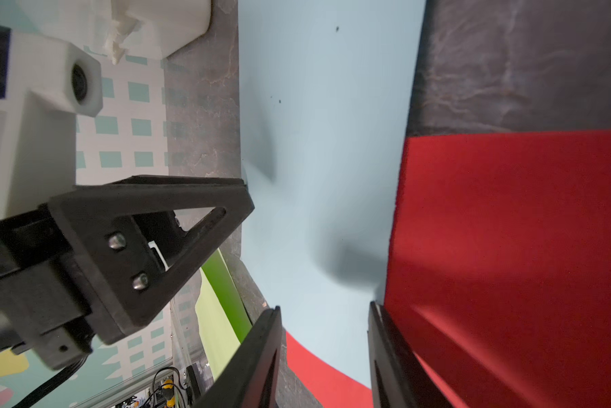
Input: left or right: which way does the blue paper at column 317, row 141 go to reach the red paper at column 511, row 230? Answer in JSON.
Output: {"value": "right"}
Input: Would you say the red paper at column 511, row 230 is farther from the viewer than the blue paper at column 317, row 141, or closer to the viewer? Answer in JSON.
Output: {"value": "closer"}
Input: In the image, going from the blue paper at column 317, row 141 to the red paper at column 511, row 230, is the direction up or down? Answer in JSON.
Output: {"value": "down"}
